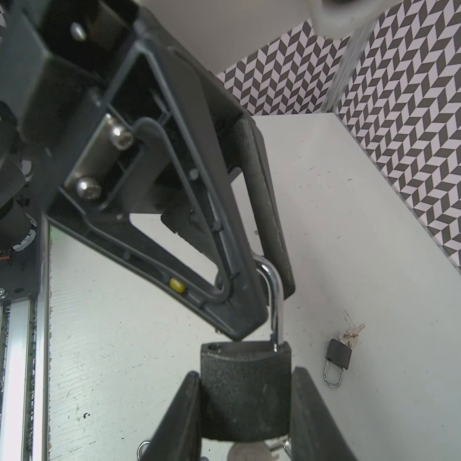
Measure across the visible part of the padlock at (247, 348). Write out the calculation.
Physical span ≈ 3.0 cm
Opposite edges: (201, 348), (290, 348)
Span in pixels = 290 - 201 = 89 px
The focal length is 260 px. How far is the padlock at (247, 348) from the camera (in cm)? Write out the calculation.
Distance from the camera = focal length * physical span / span in pixels = 260 * 3.0 / 89 = 8.8 cm
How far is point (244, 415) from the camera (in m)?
0.081
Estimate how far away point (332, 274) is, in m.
0.461
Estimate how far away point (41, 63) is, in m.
0.068
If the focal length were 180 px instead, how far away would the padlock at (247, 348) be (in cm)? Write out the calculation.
Distance from the camera = focal length * physical span / span in pixels = 180 * 3.0 / 89 = 6.1 cm
